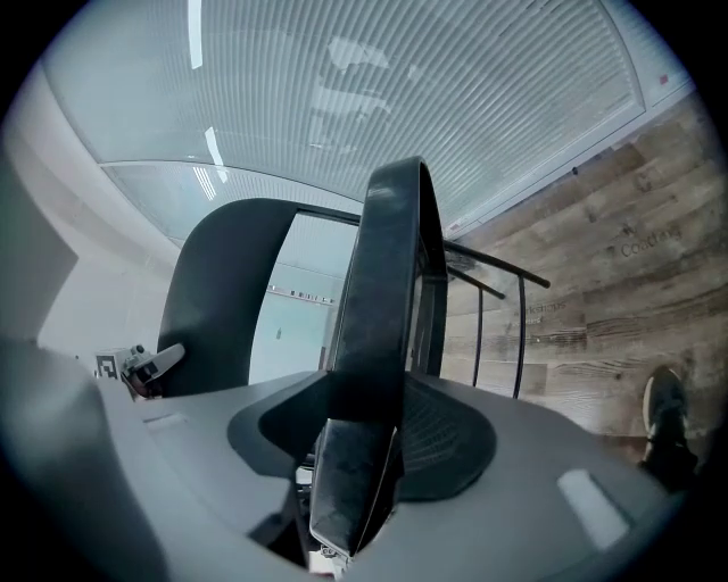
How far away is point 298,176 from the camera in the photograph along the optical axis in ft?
2.213

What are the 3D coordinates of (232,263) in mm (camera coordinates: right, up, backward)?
(-217, 43, -246)

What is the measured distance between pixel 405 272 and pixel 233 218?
0.318 meters

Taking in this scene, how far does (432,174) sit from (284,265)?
1.543 meters

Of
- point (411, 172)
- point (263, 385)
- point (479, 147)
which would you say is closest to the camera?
point (263, 385)

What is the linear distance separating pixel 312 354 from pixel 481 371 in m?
3.369

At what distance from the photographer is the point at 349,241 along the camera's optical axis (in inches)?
44.33

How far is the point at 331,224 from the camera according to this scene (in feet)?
3.219

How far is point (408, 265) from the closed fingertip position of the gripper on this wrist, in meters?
0.075

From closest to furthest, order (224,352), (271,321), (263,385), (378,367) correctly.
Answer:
(263,385), (378,367), (224,352), (271,321)

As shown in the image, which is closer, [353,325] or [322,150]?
[353,325]

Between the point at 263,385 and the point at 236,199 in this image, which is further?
the point at 236,199

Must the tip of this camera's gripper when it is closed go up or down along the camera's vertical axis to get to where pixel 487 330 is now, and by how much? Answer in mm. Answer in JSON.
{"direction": "down", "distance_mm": 123}

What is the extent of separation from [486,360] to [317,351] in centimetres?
337.7

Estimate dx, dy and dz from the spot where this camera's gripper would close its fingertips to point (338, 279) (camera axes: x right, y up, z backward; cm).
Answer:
(-25.1, 15.6, -171.1)

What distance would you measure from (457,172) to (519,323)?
62.5cm

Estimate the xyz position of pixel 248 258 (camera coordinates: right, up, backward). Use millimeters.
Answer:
(-192, 51, -257)

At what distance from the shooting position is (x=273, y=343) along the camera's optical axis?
3166 mm

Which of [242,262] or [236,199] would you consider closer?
[242,262]

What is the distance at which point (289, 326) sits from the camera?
335.8 cm

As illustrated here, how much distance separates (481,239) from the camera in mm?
732

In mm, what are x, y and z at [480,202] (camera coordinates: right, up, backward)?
(548, 399, -658)

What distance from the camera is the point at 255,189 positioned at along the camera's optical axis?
73.4cm

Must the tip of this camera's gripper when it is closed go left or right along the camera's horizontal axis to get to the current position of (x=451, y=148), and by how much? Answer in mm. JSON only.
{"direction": "right", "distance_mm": 319}

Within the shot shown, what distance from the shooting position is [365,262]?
101 millimetres

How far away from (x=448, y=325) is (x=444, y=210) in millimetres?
590

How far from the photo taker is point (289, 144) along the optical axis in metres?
0.525
